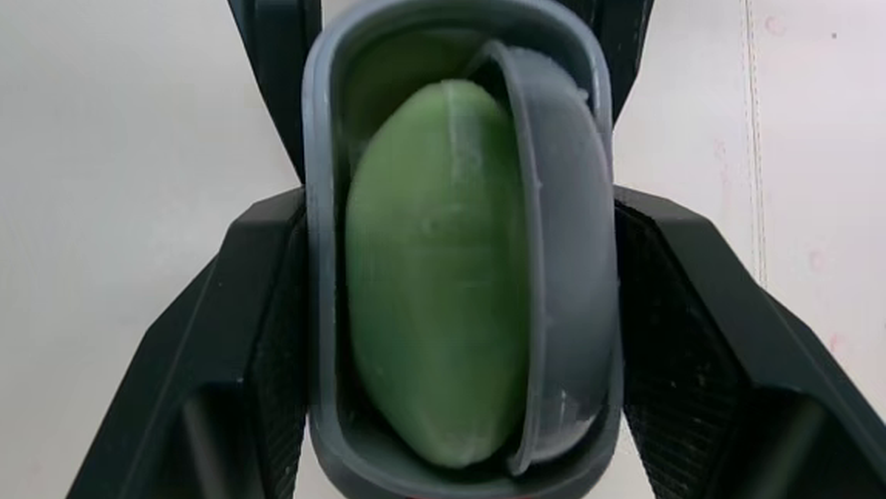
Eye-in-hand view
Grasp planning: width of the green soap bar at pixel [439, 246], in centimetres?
2.1 centimetres
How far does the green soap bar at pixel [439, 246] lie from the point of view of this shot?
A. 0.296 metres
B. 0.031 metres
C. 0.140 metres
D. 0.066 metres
D
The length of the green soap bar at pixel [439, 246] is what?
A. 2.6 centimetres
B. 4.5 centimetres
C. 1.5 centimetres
B
